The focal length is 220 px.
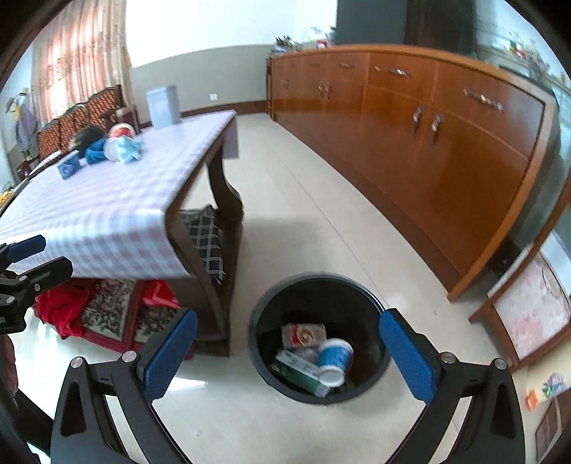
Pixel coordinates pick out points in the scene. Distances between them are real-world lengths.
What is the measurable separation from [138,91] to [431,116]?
9.710ft

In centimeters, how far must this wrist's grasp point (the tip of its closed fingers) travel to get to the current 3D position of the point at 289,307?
32.6

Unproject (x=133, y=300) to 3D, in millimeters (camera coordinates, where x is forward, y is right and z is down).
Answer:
(474, -419, 148)

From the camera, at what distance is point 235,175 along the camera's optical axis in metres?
1.185

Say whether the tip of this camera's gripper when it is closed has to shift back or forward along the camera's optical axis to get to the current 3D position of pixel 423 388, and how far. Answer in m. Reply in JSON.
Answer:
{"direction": "back", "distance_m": 0.072}

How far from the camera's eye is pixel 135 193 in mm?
222

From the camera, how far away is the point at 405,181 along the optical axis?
2.453 feet

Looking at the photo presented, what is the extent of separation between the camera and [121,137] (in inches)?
11.19

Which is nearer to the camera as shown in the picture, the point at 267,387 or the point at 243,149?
the point at 267,387

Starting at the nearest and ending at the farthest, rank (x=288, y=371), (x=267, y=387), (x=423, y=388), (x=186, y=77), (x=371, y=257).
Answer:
(x=423, y=388)
(x=288, y=371)
(x=267, y=387)
(x=371, y=257)
(x=186, y=77)

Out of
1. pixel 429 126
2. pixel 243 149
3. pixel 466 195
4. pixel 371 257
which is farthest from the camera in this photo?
pixel 243 149

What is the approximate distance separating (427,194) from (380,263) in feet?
1.020

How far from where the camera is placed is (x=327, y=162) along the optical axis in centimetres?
133.5

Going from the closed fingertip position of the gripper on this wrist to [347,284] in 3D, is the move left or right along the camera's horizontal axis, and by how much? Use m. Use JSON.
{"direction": "right", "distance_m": 0.112}

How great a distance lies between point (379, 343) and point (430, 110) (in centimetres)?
72.2

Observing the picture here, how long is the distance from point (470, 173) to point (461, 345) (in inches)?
21.51

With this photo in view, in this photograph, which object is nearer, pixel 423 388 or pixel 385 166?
pixel 423 388

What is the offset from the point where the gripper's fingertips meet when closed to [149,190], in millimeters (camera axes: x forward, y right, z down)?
(94, -170, -104)

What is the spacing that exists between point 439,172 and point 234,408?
0.918 metres

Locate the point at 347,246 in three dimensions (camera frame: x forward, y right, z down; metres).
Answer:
(0.805, 0.223, 0.001)

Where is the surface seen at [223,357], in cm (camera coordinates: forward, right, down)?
(50.7, -16.9, 29.2)

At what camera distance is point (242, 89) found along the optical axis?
7.101 ft

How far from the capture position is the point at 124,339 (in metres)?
0.411

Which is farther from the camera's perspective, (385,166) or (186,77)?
(186,77)

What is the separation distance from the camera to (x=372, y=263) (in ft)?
2.456

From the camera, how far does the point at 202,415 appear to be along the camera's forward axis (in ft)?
1.268

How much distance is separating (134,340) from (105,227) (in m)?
0.394
